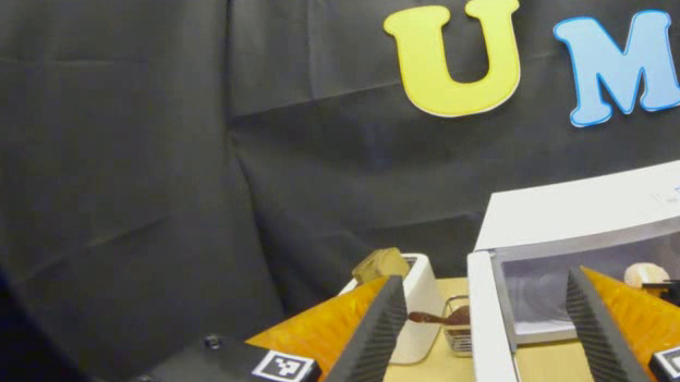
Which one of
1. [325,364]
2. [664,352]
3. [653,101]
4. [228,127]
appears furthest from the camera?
[228,127]

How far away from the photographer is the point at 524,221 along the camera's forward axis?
1.678 feet

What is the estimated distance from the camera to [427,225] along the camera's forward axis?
880 mm

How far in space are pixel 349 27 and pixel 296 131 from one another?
35.4 centimetres

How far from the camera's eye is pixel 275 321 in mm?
982

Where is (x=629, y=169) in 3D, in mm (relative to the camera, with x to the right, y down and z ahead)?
(741, -31, 680)

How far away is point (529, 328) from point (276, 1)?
118.4 centimetres

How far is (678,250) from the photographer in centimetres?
34.2

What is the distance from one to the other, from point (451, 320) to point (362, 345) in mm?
534

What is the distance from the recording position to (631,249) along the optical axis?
427mm

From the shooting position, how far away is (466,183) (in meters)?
0.83

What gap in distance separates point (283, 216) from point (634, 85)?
1053mm

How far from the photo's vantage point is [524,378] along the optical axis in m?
0.46

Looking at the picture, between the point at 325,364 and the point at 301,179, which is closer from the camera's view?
the point at 325,364

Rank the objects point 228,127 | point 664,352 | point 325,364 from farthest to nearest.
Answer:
point 228,127
point 325,364
point 664,352

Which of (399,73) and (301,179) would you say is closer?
(399,73)

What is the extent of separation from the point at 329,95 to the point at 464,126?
37.1cm

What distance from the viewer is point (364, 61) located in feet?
2.84

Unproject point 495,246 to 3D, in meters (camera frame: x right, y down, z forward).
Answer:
(0.213, 0.097, 0.459)

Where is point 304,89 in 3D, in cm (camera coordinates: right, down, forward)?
(-10.9, -30.3, 92.5)

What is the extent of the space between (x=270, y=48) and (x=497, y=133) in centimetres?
70.9

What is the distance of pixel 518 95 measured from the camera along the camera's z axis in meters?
0.75
